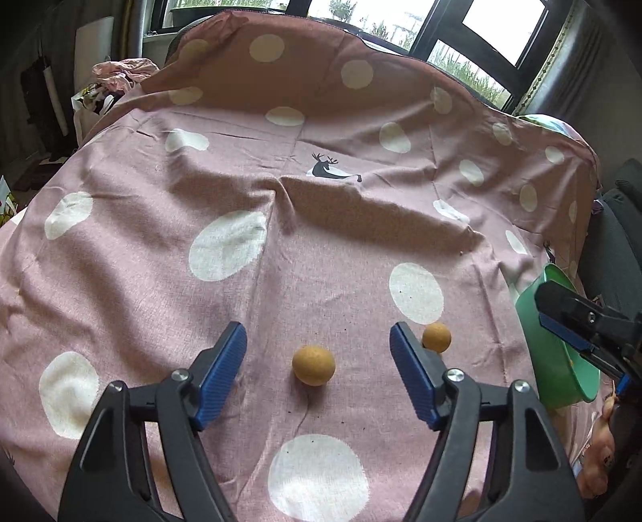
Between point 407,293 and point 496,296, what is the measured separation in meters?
0.12

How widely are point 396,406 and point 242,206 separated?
200mm

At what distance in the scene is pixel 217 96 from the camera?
0.34 meters

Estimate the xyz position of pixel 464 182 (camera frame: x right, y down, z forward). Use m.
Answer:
(0.284, -0.160, 0.414)

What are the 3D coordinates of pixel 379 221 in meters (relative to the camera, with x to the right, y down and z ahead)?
(0.060, -0.043, 0.249)

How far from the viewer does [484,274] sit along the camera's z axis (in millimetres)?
244

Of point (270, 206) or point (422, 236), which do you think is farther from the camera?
point (422, 236)

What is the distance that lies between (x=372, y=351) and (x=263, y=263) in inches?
4.18

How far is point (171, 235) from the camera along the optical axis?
6.91 inches

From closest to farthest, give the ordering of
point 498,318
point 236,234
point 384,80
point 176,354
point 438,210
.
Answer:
point 176,354 < point 236,234 < point 498,318 < point 438,210 < point 384,80

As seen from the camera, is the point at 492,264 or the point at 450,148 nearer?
the point at 492,264

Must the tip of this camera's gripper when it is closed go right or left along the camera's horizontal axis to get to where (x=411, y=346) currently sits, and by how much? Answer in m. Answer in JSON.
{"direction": "right", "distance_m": 0.038}

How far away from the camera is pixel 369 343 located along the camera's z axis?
0.605 ft

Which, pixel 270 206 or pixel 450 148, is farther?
pixel 450 148

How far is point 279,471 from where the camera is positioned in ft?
0.35

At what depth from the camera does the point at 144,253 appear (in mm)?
162

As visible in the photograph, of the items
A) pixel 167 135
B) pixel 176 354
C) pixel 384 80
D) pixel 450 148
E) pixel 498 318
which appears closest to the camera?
pixel 176 354

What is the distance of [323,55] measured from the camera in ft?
1.16

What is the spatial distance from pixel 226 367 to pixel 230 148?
0.913ft

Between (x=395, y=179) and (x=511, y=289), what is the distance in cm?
23.3

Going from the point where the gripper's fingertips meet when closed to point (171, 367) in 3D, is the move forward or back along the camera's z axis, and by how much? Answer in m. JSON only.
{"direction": "back", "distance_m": 0.023}

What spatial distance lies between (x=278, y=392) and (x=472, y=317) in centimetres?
20.9

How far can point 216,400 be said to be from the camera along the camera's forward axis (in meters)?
0.07

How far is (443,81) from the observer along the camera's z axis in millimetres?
401

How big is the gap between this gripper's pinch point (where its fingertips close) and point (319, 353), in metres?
0.03

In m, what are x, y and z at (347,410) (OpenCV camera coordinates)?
(0.017, 0.101, 0.147)

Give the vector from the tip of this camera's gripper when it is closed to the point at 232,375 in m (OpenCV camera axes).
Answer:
(-0.038, 0.014, -0.036)
